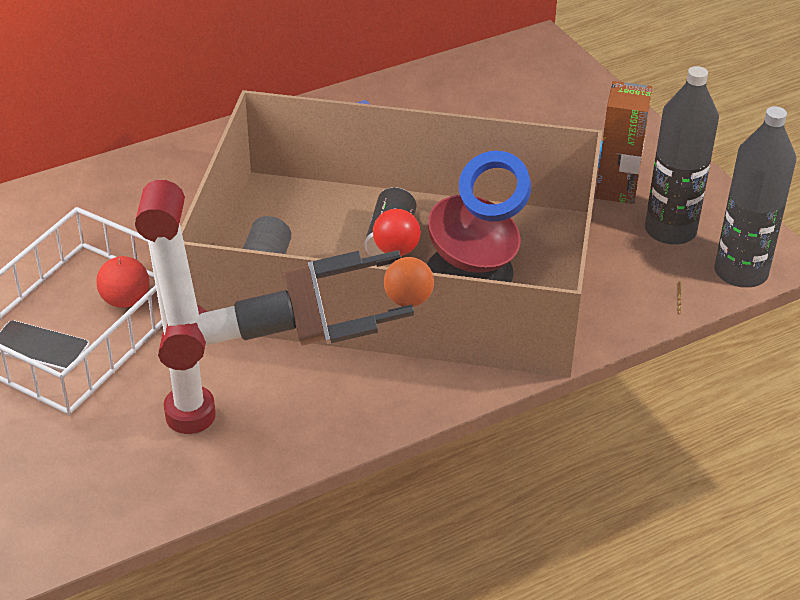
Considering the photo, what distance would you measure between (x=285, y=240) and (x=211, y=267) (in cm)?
16.4

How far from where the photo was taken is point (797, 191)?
357.1 centimetres

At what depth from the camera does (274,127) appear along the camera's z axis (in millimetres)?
2497

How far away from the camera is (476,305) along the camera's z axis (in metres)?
2.151

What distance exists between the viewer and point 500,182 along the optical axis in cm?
249.1

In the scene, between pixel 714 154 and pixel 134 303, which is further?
pixel 714 154

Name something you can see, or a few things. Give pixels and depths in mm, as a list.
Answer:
- box (623, 141): 2440 mm
- bottle (756, 203): 2253 mm

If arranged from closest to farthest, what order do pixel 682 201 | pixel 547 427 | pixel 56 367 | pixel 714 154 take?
pixel 56 367, pixel 682 201, pixel 547 427, pixel 714 154

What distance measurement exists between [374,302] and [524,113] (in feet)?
2.259

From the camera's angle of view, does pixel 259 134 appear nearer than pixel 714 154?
Yes

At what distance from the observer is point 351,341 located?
2246mm

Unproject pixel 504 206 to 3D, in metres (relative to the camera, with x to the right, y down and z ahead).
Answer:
(0.166, -0.149, 2.351)

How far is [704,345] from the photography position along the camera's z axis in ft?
10.416

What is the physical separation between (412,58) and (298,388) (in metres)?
0.892

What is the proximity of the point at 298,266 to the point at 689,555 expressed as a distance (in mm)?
1055

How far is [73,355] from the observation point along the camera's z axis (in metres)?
2.228

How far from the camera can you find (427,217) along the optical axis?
2.486 meters

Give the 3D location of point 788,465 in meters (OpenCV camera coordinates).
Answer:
(0.770, 0.328, 2.926)
